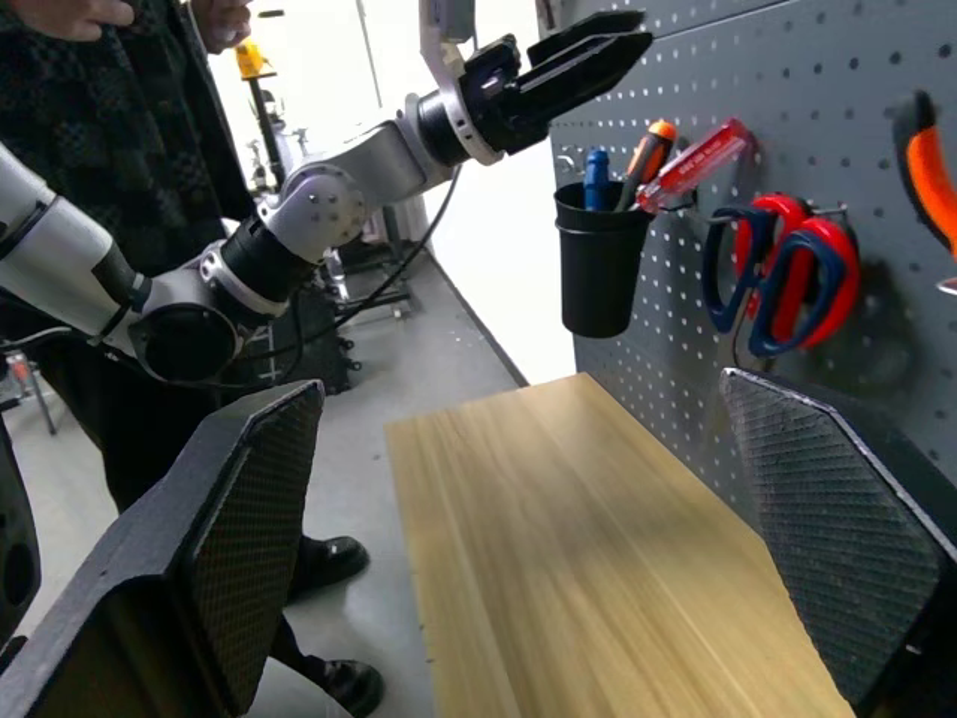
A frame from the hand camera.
(1) From the camera's perspective, is 'to the right of the scissors' a wrong description of where the black cup is?
Solution: Yes.
(2) Scanning the image like a line of Arabic text, which would you come to first, the black cup or the scissors?
Solution: The scissors.
